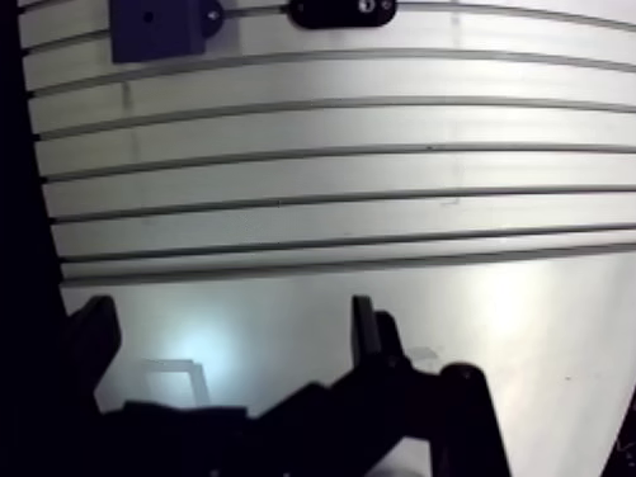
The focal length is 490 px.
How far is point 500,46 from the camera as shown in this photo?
458 millimetres

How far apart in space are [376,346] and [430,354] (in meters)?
0.468

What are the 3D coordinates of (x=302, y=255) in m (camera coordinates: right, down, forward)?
(-0.017, 0.019, 0.536)

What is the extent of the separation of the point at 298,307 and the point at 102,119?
303 millimetres

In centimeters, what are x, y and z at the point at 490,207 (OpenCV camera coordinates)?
(19.3, -3.5, 52.1)

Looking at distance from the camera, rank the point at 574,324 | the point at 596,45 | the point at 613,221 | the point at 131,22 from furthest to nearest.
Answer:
the point at 574,324 > the point at 613,221 > the point at 596,45 > the point at 131,22

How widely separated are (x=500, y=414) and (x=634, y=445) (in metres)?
2.062

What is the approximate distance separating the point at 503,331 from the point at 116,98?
0.527 m

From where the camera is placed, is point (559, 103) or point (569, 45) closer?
point (569, 45)

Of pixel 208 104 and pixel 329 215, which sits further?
pixel 329 215

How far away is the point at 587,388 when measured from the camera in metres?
0.611

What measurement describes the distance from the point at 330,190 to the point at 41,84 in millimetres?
346

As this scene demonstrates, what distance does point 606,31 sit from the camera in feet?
1.473

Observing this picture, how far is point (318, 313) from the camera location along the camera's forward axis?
552 millimetres

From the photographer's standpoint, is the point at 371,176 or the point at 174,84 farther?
the point at 371,176

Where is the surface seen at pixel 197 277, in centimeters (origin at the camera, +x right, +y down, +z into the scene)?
(-13.5, 4.3, 53.5)

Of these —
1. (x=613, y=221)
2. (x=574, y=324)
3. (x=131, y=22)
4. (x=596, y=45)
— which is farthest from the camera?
(x=574, y=324)

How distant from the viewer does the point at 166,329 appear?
21.81 inches

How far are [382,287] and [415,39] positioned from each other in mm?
271

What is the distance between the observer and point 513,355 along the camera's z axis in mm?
584

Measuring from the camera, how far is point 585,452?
0.664 m

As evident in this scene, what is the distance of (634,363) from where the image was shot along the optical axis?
23.54 inches

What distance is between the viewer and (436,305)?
553 mm
